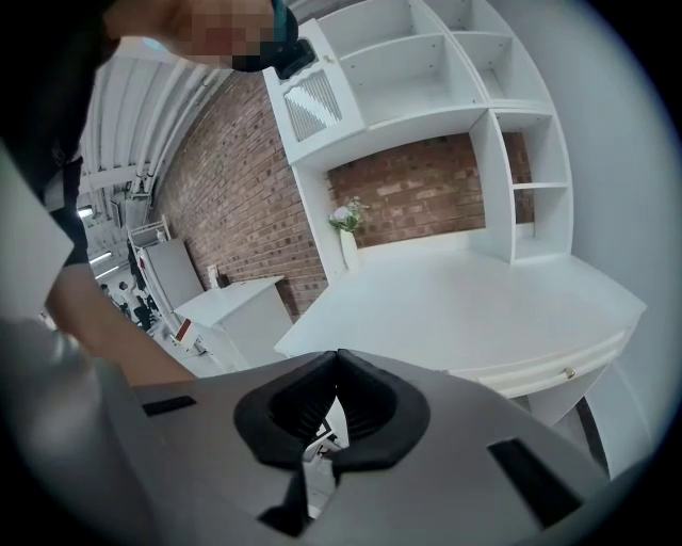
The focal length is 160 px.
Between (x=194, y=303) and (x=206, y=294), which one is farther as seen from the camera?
(x=206, y=294)

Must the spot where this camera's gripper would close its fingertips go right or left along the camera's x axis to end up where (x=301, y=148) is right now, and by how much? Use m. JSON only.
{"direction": "left", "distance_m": 0.128}

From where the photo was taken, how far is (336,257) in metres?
0.737

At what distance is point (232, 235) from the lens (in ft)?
3.966

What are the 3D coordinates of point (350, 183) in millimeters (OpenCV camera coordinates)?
(51, -427, 759)

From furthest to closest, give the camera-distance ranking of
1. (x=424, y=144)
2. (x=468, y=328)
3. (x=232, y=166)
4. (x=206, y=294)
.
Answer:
1. (x=206, y=294)
2. (x=232, y=166)
3. (x=424, y=144)
4. (x=468, y=328)

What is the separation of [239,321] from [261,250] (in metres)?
0.564

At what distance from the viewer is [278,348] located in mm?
379

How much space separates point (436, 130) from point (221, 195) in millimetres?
1500

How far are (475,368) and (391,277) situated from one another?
1.348 feet

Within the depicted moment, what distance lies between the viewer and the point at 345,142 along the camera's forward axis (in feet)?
1.509

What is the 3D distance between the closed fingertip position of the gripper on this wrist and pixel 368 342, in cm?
25.9

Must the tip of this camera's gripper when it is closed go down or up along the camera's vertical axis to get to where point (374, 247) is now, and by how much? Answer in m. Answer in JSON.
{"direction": "up", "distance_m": 0.155}

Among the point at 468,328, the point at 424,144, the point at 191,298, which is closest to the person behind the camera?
the point at 468,328

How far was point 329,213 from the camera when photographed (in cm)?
73.7

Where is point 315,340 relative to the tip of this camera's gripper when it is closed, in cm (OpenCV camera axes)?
(-5.3, 12.7, 27.4)

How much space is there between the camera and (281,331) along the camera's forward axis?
107.7cm

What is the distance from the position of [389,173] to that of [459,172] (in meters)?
0.327

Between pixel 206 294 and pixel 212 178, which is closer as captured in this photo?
pixel 212 178

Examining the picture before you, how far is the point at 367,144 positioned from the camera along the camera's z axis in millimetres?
511

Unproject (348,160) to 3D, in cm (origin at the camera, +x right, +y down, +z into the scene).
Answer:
(4.1, -48.9, 65.1)

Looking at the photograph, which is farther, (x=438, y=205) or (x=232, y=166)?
(x=232, y=166)

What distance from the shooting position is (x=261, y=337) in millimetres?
920

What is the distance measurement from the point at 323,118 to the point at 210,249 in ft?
5.437

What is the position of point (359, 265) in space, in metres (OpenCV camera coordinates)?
(0.095, -0.018, 0.776)

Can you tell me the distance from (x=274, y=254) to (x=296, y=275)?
0.228m

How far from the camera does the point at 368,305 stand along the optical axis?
466 millimetres
